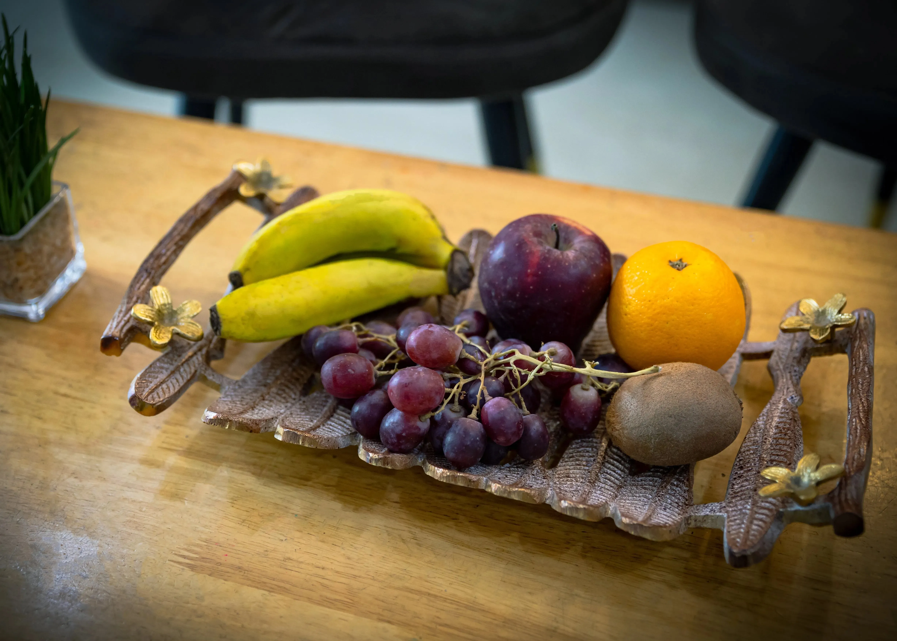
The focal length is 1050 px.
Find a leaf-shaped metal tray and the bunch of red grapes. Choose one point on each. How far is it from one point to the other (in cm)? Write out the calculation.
Leaf-shaped metal tray: at (569, 458), depth ≈ 55.8 cm
Bunch of red grapes: at (450, 385), depth ≈ 55.2 cm
Offset in the image plane ≈ 7.4 cm
Depth offset = 55.8 - 55.2 = 0.6 cm
Total distance = √(offset in the image plane² + depth offset²) = √(7.4² + 0.6²) = 7.4 cm
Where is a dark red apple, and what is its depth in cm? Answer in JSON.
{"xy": [545, 280], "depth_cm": 57.7}
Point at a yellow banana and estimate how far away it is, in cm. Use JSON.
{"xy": [320, 297], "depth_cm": 60.7}
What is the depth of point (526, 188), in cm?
81.1
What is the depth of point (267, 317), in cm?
59.2
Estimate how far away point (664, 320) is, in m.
0.558
